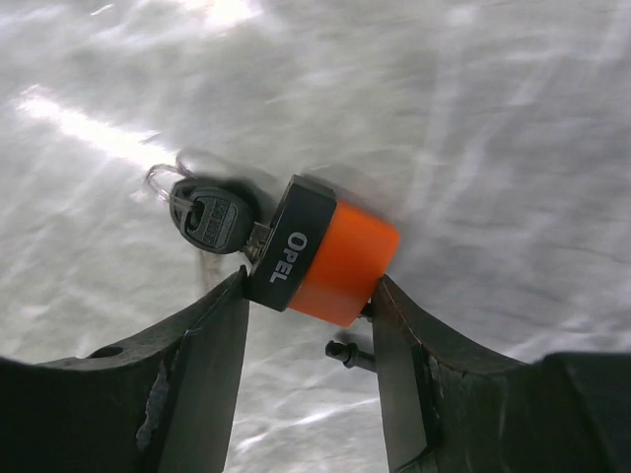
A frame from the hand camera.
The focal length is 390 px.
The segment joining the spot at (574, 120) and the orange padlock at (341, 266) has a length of 90 mm.
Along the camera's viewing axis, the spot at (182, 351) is 78 mm out.
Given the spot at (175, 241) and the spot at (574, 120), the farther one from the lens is the spot at (175, 241).
